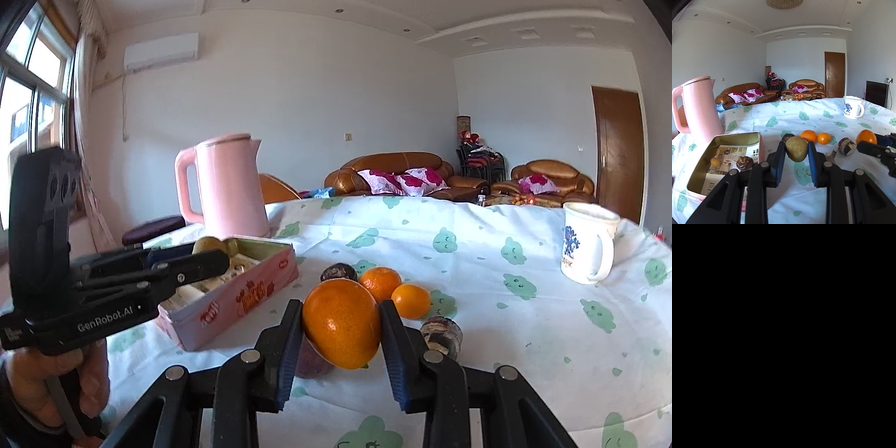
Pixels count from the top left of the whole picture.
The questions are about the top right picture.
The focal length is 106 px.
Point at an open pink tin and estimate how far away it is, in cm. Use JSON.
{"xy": [737, 138], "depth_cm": 26.3}
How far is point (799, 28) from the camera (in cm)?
269.8
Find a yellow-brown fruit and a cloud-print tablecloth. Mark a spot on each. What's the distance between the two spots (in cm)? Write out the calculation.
Yellow-brown fruit: at (796, 148), depth ≈ 10.6 cm
Cloud-print tablecloth: at (782, 117), depth ≈ 46.1 cm
Offset in the image plane ≈ 7.0 cm
Depth offset = 46.1 - 10.6 = 35.5 cm
Distance = √(offset in the image plane² + depth offset²) = √(7.0² + 35.5²) = 36.2 cm
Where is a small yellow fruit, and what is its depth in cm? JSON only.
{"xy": [715, 162], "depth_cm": 17.8}
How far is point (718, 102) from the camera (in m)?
2.001
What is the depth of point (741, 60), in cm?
277.7
